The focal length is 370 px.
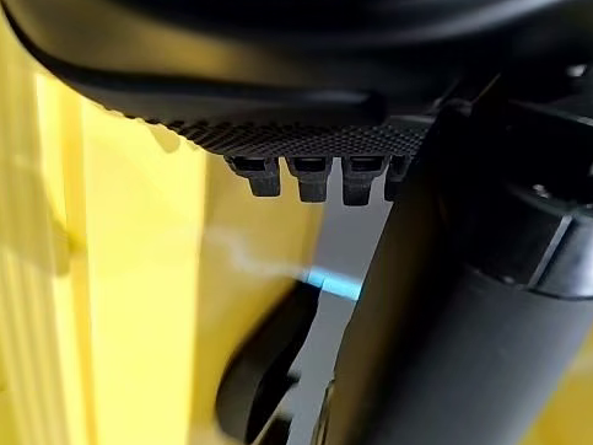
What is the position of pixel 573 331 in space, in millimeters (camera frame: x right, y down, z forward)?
(48, 19, 59)

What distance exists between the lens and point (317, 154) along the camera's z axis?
0.312 ft

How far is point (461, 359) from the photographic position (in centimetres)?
6.6

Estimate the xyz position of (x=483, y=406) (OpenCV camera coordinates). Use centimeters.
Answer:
(3.6, 3.5, 6.7)

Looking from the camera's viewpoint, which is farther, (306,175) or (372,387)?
(306,175)

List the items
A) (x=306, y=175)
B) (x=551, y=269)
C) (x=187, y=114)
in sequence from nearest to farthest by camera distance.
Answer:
(x=551, y=269) → (x=187, y=114) → (x=306, y=175)

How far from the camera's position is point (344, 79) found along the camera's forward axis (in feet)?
0.195

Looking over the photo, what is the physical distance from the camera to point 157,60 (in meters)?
0.067

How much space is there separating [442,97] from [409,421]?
0.063 metres

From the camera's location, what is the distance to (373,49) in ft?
0.178

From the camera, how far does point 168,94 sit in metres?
0.073

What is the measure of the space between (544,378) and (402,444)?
1.25 inches

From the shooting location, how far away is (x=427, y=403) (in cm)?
7.1

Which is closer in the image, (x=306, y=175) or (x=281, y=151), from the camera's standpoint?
(x=281, y=151)

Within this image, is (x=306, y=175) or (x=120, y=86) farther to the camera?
(x=306, y=175)

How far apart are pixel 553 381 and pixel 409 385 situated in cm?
2.7

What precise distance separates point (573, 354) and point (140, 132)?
7.89 inches

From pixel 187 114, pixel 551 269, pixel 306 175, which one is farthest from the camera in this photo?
pixel 306 175

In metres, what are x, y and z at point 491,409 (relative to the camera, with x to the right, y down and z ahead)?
(0.037, 0.036, 0.067)

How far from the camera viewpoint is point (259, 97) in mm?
69

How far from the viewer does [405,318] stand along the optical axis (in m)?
0.070

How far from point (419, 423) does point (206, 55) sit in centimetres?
7.9
